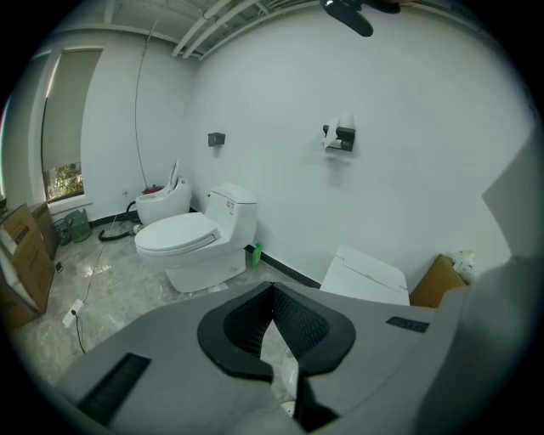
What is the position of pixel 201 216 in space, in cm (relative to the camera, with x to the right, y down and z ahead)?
(-48.3, -0.4, 80.4)

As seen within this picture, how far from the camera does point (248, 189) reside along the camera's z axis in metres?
1.10

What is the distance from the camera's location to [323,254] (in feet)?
2.80

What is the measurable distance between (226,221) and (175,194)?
3.072 ft

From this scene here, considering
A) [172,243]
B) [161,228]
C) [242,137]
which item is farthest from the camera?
[242,137]

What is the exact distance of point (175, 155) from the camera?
160.7cm

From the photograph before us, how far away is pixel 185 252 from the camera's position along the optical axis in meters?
0.55

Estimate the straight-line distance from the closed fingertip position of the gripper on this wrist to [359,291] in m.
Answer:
0.47

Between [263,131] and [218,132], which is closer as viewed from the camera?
[263,131]

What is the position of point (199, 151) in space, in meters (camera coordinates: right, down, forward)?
(-0.964, -0.862, 1.456)

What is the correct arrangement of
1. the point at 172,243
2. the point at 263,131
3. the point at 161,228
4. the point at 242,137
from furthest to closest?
the point at 242,137, the point at 263,131, the point at 161,228, the point at 172,243

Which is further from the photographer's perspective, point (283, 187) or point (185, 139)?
point (185, 139)

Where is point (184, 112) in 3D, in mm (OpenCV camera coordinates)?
(-1375, -1627, 1427)

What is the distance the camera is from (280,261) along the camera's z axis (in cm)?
108.6

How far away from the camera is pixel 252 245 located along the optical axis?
4.081 feet

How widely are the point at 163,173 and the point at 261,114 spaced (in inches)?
68.50

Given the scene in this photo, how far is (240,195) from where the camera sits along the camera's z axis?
77.2 cm

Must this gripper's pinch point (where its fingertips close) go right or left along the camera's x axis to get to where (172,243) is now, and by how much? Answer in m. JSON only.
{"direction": "left", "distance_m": 0.482}

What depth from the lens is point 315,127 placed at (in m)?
0.69

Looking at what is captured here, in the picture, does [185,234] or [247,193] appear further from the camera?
[247,193]

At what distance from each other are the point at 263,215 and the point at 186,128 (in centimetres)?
196.9

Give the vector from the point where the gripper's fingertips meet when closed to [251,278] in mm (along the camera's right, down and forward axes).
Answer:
(-183, 455, 883)

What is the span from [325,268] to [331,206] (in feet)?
1.50

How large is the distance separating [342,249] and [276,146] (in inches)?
31.79

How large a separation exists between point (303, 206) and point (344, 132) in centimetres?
51.5

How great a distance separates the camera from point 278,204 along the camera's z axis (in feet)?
3.18

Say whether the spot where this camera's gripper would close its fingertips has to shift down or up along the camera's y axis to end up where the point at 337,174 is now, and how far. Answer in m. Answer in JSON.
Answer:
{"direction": "up", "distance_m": 0.305}
